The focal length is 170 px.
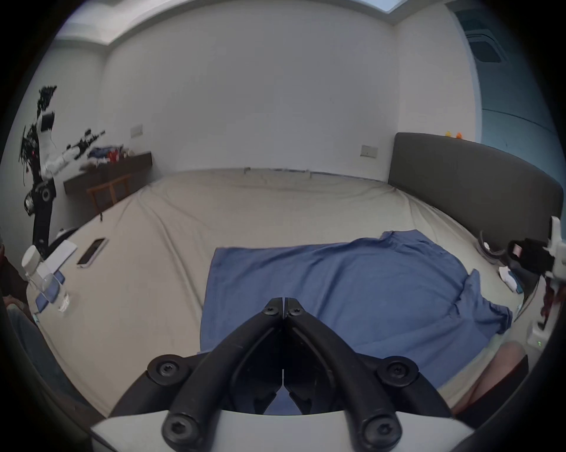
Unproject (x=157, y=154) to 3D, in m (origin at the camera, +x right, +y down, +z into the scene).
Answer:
(-1.159, -0.674, 1.170)

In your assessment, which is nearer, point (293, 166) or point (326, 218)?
point (326, 218)

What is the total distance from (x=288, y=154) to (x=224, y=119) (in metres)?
0.595

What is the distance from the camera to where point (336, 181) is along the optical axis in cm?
110.0

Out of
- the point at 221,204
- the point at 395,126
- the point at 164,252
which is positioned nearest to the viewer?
the point at 164,252

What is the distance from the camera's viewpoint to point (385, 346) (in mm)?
182

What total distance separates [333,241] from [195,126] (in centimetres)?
139.7

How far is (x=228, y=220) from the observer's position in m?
0.508

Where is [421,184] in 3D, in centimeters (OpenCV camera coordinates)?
(101.0, -31.3, 93.4)

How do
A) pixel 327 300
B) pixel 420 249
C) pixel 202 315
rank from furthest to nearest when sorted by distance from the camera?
1. pixel 420 249
2. pixel 327 300
3. pixel 202 315

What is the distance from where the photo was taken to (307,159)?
1.306 m

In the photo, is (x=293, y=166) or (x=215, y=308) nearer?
(x=215, y=308)

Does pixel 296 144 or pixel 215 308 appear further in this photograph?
pixel 296 144

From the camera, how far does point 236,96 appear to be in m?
1.021

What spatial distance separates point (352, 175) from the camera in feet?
4.517

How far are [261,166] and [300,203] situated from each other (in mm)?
799

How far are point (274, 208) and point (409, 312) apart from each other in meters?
0.523

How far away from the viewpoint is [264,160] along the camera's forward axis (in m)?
1.297

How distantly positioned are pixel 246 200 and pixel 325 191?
0.419 meters

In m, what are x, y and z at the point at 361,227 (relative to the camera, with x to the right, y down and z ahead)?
(0.259, 0.003, 0.519)

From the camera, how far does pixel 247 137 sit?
1.196 m

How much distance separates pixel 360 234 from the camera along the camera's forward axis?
477 mm

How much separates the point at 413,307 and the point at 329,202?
54.5 cm
